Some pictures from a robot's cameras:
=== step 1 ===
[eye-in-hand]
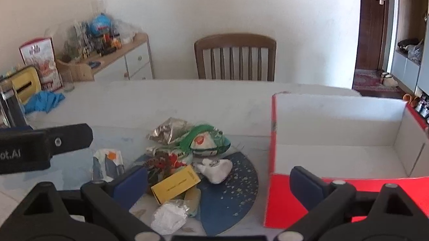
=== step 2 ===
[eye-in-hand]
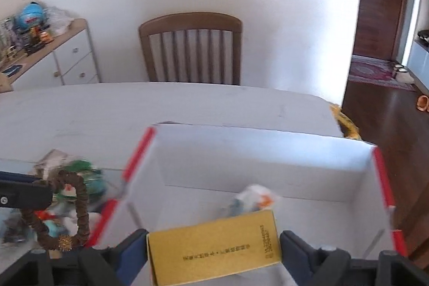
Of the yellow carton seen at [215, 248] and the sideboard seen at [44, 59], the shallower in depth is the yellow carton.
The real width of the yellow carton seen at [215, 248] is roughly 2.7 centimeters.
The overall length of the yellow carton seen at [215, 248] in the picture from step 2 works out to 6.2 centimeters.
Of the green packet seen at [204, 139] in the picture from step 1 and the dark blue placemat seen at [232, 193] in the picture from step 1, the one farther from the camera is the green packet.
